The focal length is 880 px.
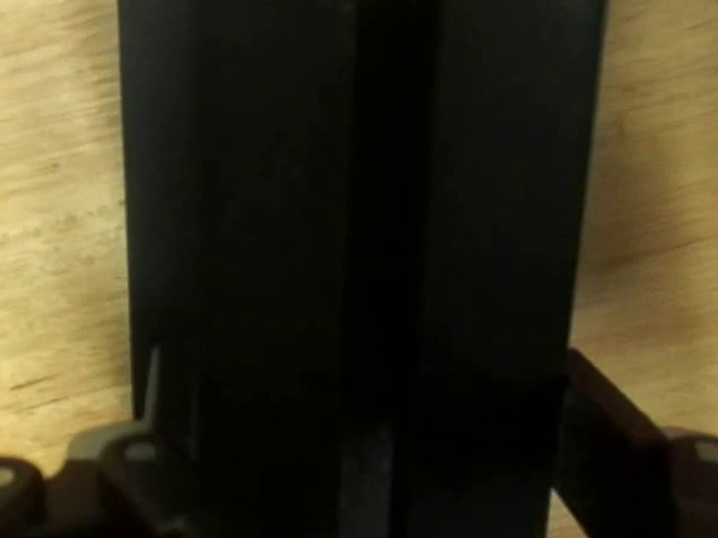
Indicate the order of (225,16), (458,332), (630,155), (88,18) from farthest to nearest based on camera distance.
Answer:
(630,155) → (88,18) → (458,332) → (225,16)

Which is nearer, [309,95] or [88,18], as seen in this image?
[309,95]

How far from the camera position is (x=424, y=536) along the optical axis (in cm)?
15.5

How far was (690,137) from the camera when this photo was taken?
0.703 ft

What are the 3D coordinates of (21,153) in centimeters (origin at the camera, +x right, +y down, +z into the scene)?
(-7.9, -2.7, 19.8)

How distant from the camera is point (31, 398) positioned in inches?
8.40

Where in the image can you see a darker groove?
(392, 194)

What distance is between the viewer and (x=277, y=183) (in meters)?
0.132

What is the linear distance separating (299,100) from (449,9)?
0.082 feet

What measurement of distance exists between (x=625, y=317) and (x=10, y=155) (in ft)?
0.494

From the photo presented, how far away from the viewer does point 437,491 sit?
0.504 ft

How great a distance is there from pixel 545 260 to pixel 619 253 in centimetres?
8.0

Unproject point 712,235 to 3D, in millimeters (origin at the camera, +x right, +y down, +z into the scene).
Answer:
(80, -8, 220)

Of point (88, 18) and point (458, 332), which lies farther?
point (88, 18)

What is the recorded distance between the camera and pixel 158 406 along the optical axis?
144 millimetres

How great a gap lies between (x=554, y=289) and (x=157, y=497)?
7.3 cm

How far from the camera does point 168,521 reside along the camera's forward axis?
0.099 m

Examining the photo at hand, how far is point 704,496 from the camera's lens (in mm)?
121
